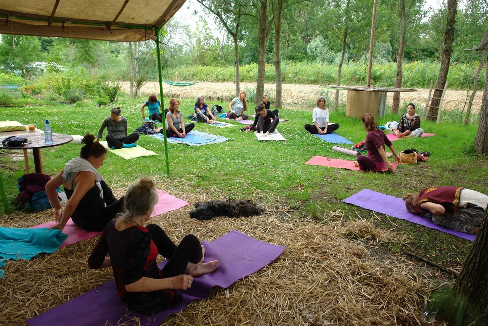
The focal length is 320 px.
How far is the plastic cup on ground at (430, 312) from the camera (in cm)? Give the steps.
Edge pixels: (433, 304), (425, 323)
True size ≈ 14.4 cm
Apparent size = √((433 − 425)² + (323 − 304)²) = 21 px
Depth = focal length × true size ÷ apparent size = 320 × 14.4 ÷ 21 = 219.4 cm
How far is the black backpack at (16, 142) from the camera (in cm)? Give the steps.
Edge pixels: (1, 141), (28, 141)
True size ≈ 35.0 cm
Apparent size = 28 − 1 = 27 px
Depth = focal length × true size ÷ apparent size = 320 × 35.0 ÷ 27 = 414.8 cm
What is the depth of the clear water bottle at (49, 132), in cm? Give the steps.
Edge pixels: (46, 119), (49, 145)
True size ≈ 37.8 cm
Apparent size = √((49 − 46)² + (145 − 119)²) = 26 px
Depth = focal length × true size ÷ apparent size = 320 × 37.8 ÷ 26 = 465.2 cm
